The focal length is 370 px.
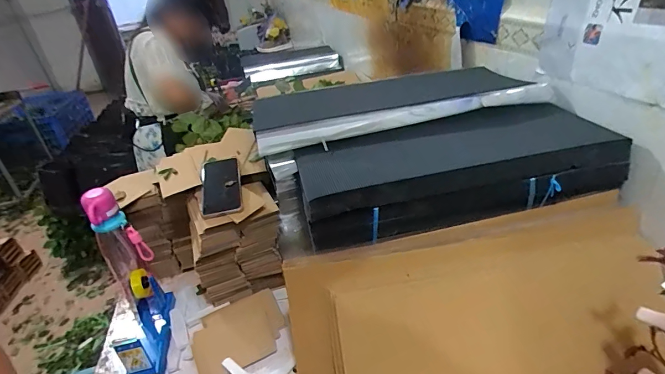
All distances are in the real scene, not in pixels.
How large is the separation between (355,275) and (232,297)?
33.9 centimetres

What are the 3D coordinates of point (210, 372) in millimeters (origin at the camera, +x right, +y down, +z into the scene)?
(-218, 331, 659)

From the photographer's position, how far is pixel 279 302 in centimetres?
81.6

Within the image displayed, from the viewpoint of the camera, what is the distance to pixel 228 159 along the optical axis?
83.2cm

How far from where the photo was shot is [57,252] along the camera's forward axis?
2.361 metres

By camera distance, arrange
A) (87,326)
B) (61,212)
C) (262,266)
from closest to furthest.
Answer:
(262,266) < (87,326) < (61,212)

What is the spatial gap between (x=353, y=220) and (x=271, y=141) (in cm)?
23.4

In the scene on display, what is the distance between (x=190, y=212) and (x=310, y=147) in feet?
0.913

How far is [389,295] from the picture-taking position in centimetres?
60.2

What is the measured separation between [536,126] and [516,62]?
10.67 inches

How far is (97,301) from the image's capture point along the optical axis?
6.867 ft

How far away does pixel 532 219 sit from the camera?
642 mm

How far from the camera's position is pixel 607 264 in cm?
64.9

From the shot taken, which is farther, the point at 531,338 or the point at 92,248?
the point at 92,248

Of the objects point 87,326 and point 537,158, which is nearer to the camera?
point 537,158

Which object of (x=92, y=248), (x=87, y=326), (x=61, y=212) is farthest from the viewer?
(x=92, y=248)

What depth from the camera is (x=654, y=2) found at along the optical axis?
1.898 feet

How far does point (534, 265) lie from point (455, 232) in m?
0.145

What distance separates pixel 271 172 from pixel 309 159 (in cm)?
11.4

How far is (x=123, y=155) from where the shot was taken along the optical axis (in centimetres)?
238.7

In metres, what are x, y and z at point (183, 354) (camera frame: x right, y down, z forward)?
(-0.288, 0.324, 0.712)

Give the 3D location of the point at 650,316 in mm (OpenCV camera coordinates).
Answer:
(411, 167, 490)

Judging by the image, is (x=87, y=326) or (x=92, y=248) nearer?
(x=87, y=326)
